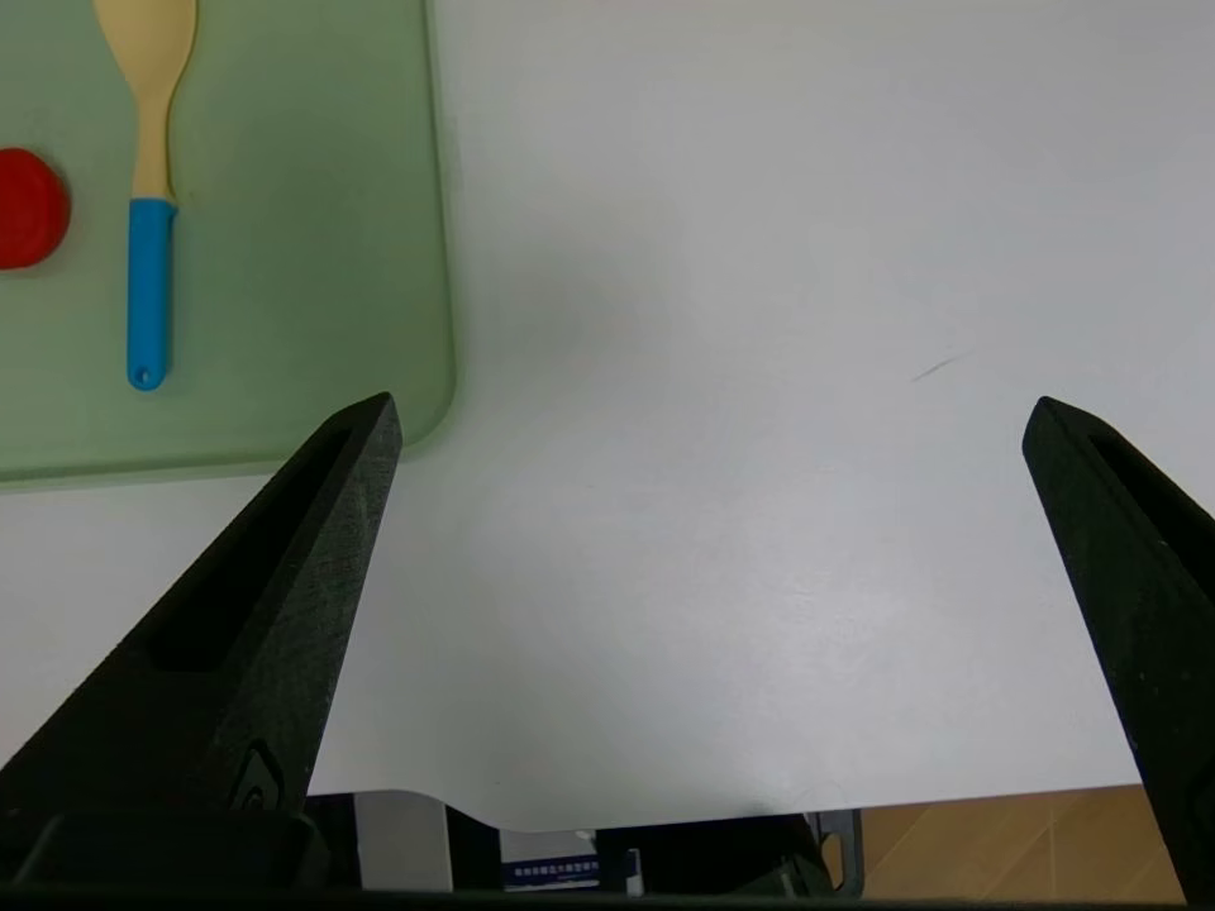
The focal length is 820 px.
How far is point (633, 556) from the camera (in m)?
0.354
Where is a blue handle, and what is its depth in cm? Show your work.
Position in the image: (151, 210)
Opposite edges: (146, 390), (152, 199)
Span in the image = √((152 − 146)² + (390 − 199)²) = 191 px
Real span ≈ 7.7 cm
Distance from the camera = focal length × real span ÷ span in the image = 820 × 7.7 ÷ 191 = 33.1 cm
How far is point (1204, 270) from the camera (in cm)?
35.4
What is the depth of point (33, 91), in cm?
33.8
